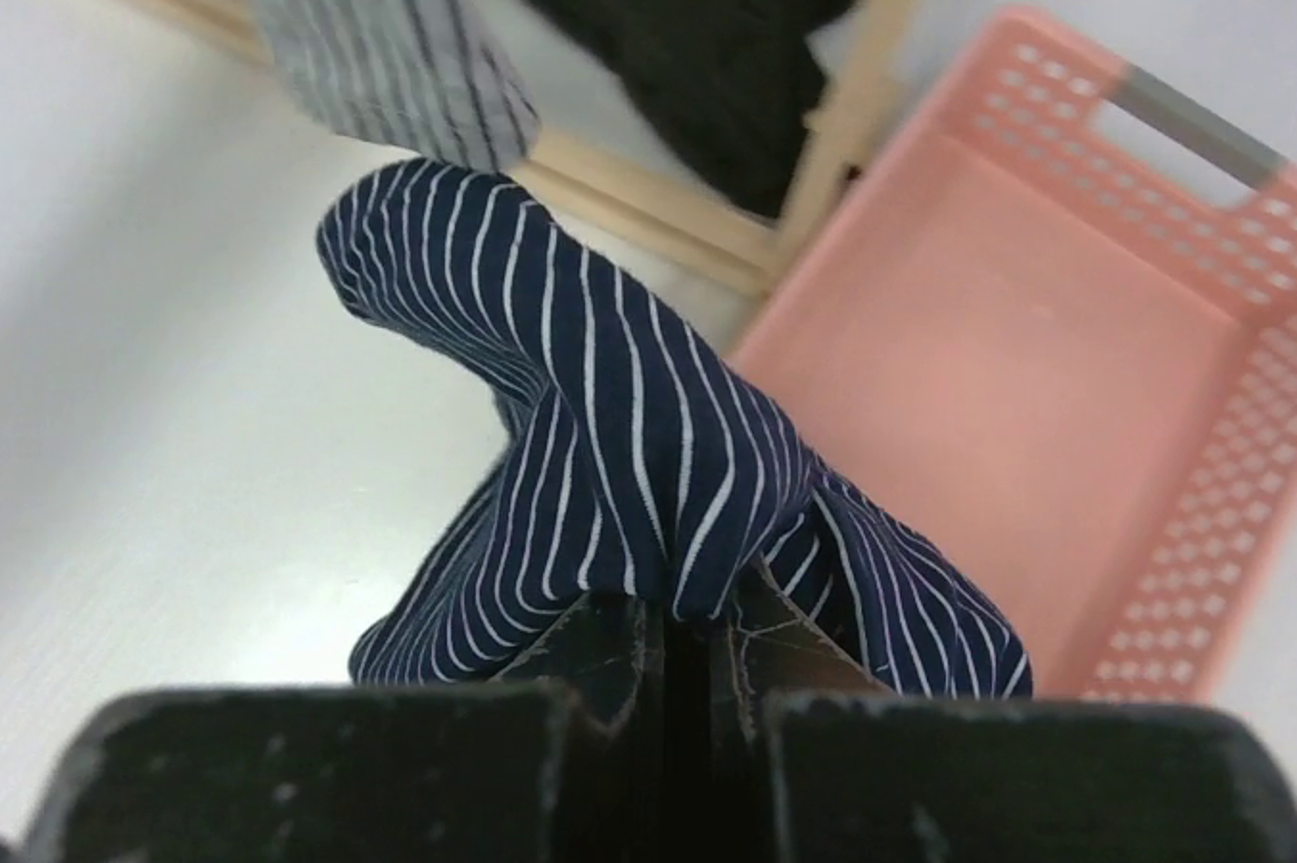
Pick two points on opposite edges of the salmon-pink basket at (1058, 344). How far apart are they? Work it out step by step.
Physical span ≈ 20.8 cm
Edge pixels: (838, 215), (1289, 508)
Apparent span = √((1289 - 838)² + (508 - 215)²) = 538 px
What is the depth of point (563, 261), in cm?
13.1
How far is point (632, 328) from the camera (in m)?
0.124
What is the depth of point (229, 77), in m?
0.413
